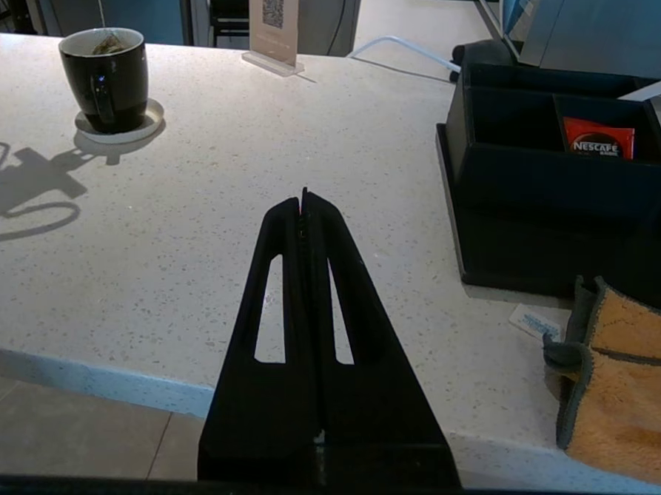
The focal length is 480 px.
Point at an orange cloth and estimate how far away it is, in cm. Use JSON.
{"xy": [653, 384], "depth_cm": 27.0}
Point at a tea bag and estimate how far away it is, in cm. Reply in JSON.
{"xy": [106, 44], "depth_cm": 52.0}
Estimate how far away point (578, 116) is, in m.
0.456
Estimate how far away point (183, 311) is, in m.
0.349
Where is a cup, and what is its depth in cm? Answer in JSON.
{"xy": [104, 78], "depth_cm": 48.9}
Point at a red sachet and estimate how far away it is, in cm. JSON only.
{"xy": [598, 140], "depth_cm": 44.3}
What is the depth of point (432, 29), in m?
0.764
